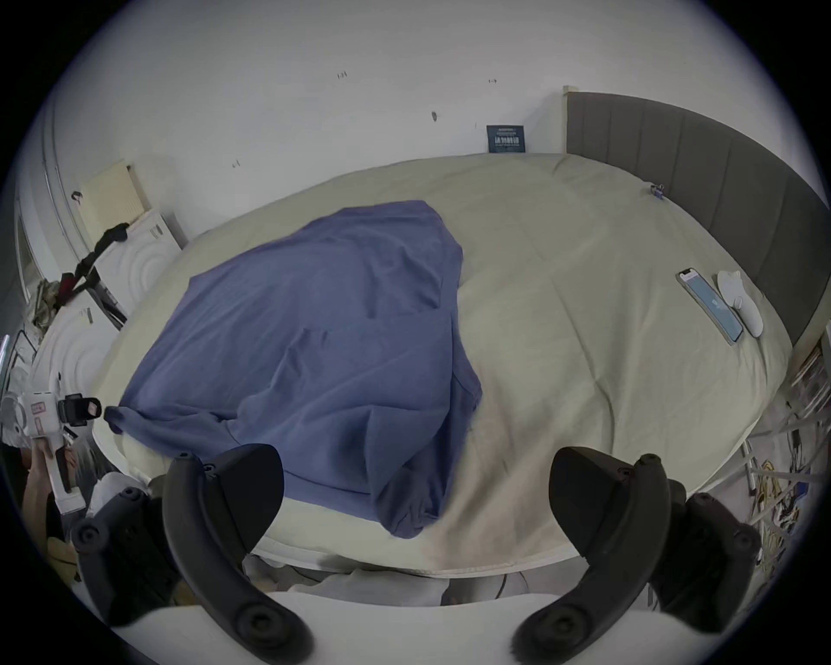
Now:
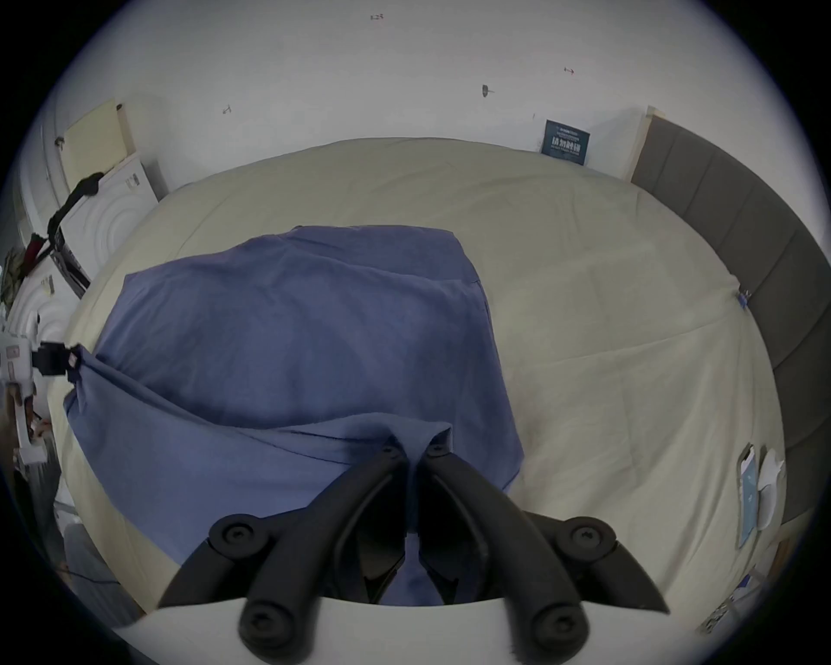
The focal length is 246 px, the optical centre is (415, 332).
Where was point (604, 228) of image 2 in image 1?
[519, 181]
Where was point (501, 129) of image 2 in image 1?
[453, 142]
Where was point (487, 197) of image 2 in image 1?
[440, 184]
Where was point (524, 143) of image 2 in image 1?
[472, 148]
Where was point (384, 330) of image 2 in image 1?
[391, 235]
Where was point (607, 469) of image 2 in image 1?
[519, 258]
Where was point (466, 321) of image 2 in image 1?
[429, 224]
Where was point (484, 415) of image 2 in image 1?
[442, 247]
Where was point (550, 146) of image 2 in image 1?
[494, 146]
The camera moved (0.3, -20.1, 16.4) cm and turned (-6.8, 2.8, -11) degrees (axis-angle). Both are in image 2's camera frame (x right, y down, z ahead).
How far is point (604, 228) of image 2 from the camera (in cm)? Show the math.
Same point in image 1: (519, 181)
Lens distortion: too large to triangulate
Depth ≈ 28.4 cm
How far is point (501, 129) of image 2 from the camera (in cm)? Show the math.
Same point in image 1: (453, 142)
Lens distortion: too large to triangulate
Depth ≈ 60.9 cm
